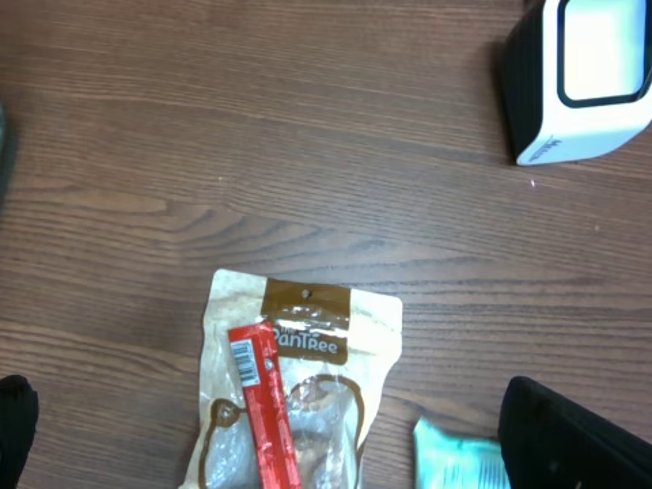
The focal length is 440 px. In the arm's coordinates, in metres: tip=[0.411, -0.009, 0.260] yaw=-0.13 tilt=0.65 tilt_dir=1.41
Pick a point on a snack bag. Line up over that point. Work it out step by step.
Snack bag: at (337, 323)
Spot straight below the gripper: (251, 354)
Error right in the image ≈ 0.066 m
Error up in the image ≈ 0.024 m
Image right, in the arm's axes = (cos(yaw), sin(yaw)) = (cos(-0.13), sin(-0.13)) = (0.992, -0.130)
Image up, in the arm's axes = (-sin(yaw), cos(yaw)) = (0.130, 0.992)
Move = error right × image right + error up × image up = 0.066 × (0.992, -0.130) + 0.024 × (0.130, 0.992) = (0.069, 0.015) m
Goal = tip + move = (0.411, -0.009) + (0.069, 0.015) = (0.480, 0.006) m
Distance to move = √(0.069² + 0.015²) = 0.071 m
Already lined up (within 0.02 m)? 0.071 ≥ 0.02, so no
